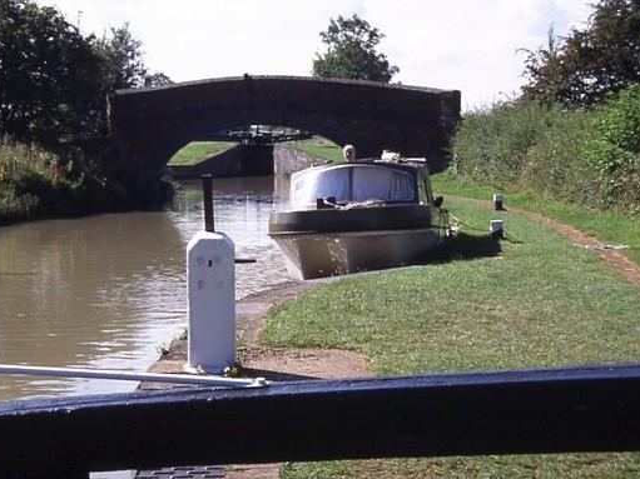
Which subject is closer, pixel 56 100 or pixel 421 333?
pixel 421 333

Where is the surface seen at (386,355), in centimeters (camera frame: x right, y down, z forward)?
(48, 84, 863)

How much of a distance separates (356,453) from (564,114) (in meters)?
32.4

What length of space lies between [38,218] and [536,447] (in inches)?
1327

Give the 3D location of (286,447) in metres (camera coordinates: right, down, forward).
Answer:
(-0.07, 0.44, 2.55)

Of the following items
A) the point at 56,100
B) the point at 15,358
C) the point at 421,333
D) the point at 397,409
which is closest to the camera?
the point at 397,409

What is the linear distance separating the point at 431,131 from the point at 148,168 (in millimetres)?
11458

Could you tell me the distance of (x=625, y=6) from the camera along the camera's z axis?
124 ft

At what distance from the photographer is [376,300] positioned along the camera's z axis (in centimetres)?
1195

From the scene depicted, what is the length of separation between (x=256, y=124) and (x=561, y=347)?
129 feet

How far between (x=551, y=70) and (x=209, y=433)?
3982 cm

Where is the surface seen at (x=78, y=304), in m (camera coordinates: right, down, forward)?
(-3.26, 0.88, 16.06)

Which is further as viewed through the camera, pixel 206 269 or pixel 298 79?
pixel 298 79

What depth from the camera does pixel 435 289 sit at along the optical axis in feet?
41.5

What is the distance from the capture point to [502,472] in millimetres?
5498

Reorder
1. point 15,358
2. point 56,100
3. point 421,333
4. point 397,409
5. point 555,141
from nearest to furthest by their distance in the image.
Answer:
1. point 397,409
2. point 421,333
3. point 15,358
4. point 555,141
5. point 56,100

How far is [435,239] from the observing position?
18.8 meters

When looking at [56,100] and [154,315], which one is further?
[56,100]

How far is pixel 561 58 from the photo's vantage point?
1590 inches

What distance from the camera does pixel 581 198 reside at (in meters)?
26.3

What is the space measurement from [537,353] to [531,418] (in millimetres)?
6208

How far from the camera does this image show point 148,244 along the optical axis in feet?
86.4

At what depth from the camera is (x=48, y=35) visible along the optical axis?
143 feet
